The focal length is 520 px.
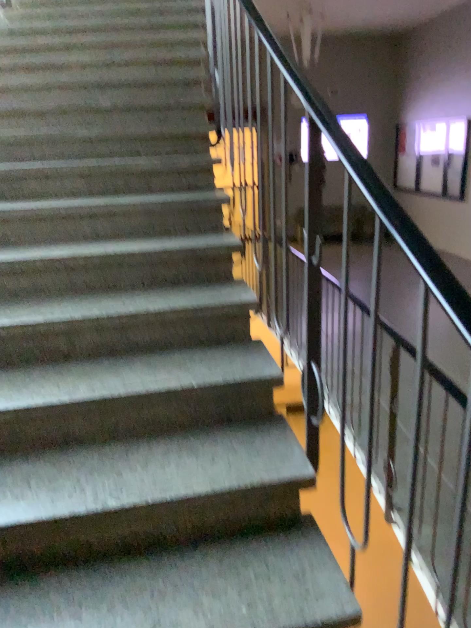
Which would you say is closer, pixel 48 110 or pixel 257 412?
pixel 257 412

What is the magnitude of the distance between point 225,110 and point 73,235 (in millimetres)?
853

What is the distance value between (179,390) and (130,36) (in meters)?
3.37

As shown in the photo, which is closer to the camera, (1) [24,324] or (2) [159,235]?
(1) [24,324]

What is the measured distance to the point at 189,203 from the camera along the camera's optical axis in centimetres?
252

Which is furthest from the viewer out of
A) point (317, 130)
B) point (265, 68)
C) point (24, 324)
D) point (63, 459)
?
point (24, 324)

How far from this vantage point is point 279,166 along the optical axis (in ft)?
5.02

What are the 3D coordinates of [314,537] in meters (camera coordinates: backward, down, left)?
(-1.41, 0.60, -0.21)

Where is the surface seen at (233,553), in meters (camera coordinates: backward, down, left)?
(-1.36, 0.62, 0.01)

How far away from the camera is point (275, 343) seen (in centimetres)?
174

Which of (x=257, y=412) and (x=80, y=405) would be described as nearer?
(x=80, y=405)

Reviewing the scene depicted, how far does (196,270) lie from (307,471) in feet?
3.44

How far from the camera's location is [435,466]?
2075mm

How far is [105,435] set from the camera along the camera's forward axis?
62.4 inches

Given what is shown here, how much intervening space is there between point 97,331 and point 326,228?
35.4 inches

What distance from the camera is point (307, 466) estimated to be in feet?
4.77

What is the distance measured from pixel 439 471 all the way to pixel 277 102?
58.7 inches

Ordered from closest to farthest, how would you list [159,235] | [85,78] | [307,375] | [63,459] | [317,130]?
[317,130] < [307,375] < [63,459] < [159,235] < [85,78]

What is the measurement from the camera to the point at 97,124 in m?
2.89

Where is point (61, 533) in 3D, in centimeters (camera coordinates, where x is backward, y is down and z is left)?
(-128, 53, 43)

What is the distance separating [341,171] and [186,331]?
2.96 ft

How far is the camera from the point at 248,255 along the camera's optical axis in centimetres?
203

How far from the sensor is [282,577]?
1.27 m
